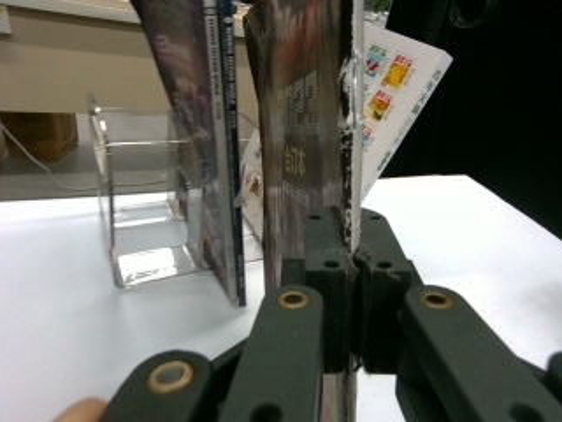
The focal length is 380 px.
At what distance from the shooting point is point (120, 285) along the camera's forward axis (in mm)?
368

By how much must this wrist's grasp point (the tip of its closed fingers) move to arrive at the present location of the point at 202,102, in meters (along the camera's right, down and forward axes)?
(-0.076, -0.086, 0.174)

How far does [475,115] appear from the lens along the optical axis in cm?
137.4

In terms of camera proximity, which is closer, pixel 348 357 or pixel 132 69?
pixel 348 357

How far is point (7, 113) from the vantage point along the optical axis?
5.463 feet

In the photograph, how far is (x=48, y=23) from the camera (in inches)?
51.30

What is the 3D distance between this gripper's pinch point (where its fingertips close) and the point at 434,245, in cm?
46.6

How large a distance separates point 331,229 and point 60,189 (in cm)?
178.9

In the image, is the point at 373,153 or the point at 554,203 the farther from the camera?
the point at 554,203

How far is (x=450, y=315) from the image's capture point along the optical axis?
63 millimetres

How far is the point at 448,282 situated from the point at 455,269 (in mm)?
36

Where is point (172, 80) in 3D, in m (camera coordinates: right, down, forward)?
(-0.100, -0.122, 0.362)

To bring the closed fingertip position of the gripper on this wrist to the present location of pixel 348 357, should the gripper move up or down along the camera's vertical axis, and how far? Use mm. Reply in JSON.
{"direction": "down", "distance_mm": 25}

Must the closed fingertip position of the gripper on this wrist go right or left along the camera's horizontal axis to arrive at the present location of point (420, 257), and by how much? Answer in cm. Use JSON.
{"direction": "right", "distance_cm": 16.9}

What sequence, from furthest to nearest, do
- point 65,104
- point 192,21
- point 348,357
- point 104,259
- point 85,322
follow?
point 65,104, point 104,259, point 85,322, point 192,21, point 348,357

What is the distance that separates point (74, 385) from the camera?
0.286 m

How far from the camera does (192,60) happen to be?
282mm

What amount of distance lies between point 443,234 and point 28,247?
1.717 feet

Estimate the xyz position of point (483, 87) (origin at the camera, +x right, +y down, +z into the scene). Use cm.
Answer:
(74.0, -45.2, 132.6)

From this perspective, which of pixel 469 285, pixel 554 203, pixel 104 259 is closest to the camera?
pixel 104 259

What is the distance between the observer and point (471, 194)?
70.1 centimetres

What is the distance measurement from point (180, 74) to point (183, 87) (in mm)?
11

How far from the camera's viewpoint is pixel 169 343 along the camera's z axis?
328 mm

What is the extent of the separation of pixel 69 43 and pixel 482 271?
146.8 centimetres

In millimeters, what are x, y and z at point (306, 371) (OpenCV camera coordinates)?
(4, 22, 52)

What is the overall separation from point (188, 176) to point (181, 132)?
0.150 ft

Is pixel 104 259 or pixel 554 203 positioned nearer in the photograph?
pixel 104 259
